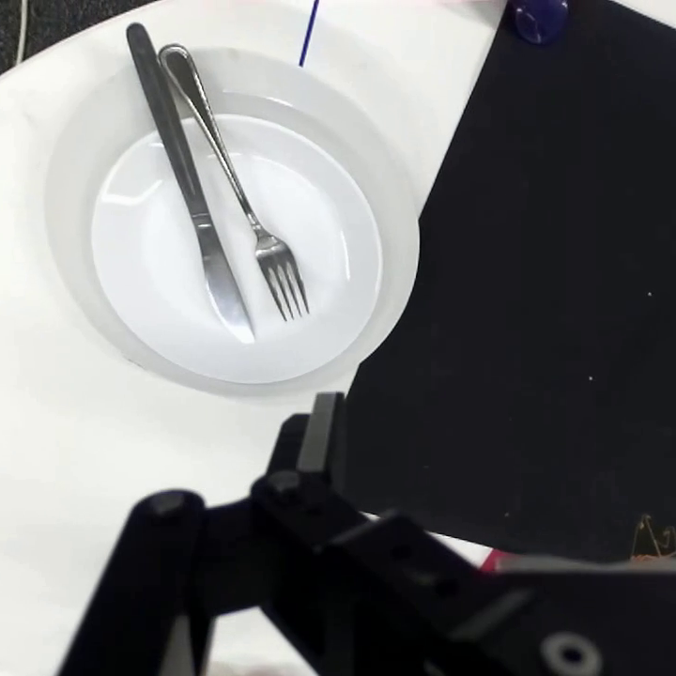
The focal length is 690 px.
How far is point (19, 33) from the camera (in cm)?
108.3
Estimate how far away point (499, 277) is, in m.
0.483
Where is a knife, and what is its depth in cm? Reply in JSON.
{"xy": [219, 275], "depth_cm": 45.4}
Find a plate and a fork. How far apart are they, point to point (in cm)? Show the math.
Plate: at (319, 170), depth ≈ 42.2 cm
Fork: at (273, 254), depth ≈ 45.4 cm
Difference across the image ≈ 5.9 cm
Depth difference = 45.4 - 42.2 = 3.2 cm
Distance = sqrt(difference across the image^2 + depth difference^2) = sqrt(5.9^2 + 3.2^2) = 6.7 cm
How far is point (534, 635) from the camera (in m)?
0.077
